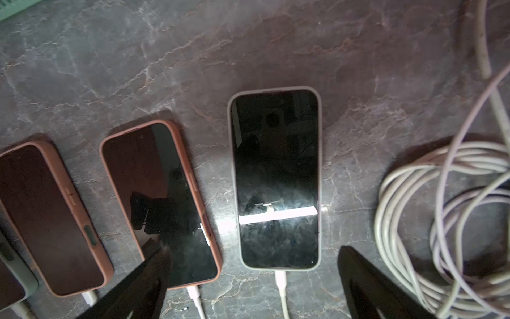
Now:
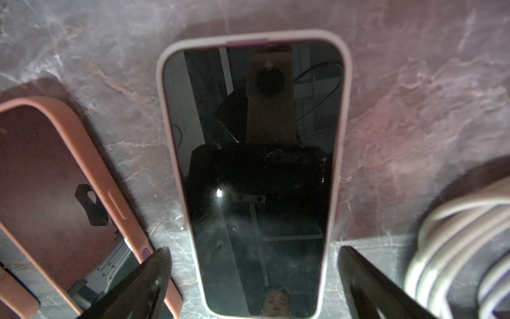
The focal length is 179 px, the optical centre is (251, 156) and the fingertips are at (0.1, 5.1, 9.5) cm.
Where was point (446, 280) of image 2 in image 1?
[395, 221]
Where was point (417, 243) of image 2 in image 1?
[379, 206]
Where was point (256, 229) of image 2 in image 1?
[276, 193]
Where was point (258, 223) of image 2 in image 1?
[277, 189]
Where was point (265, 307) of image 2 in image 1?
[283, 259]
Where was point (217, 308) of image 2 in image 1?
[249, 260]
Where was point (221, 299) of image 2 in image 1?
[252, 252]
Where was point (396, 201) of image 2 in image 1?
[360, 176]
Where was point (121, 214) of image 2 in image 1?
[195, 188]
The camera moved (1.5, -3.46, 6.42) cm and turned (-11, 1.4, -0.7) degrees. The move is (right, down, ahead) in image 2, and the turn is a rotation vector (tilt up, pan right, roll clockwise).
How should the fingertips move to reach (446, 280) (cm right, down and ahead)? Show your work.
In image 1: (395, 221)
Lens distortion: small
Without the rotation = (395, 221) rotated by (11, -1.4, 0.7) degrees = (381, 185)
Parallax in y = 185 - 280 = -95 px
Pixels from centre = 185 - 156 = 29 px
Depth = (focal length · move down - pixels from centre · move ahead) / parallax = (179 · (-3.46) - 29 · 6.42) / (-95) = (-619.34 - 186.18) / (-95) = -805.52 / (-95) = 8.5 cm
Right of the camera ≈ 9.3 cm
Down from the camera ≈ 5.5 cm
Offset = (right, down, depth) - fingertips = (9.3, 5.5, 8.5) - (0.1, 5.1, 9.5) = (9.2, 0.4, -1.0) cm
Between the fingers? no
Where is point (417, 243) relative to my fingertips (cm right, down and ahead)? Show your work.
In image 1: (379, 206)
Lens distortion: small
Without the rotation = (379, 206) rotated by (11, -1.4, 0.7) degrees = (368, 171)
Parallax in y = 171 - 243 = -72 px
Pixels from centre = 171 - 156 = 15 px
Depth = (focal length · move down - pixels from centre · move ahead) / parallax = (179 · (-3.46) - 15 · 6.42) / (-72) = (-619.34 - 96.3) / (-72) = -715.64 / (-72) = 9.9 cm
Right of the camera ≈ 9.2 cm
Down from the camera ≈ 4.5 cm
Offset = (right, down, depth) - fingertips = (9.2, 4.5, 9.9) - (0.1, 5.1, 9.5) = (9.1, -0.6, 0.4) cm
Between the fingers? no
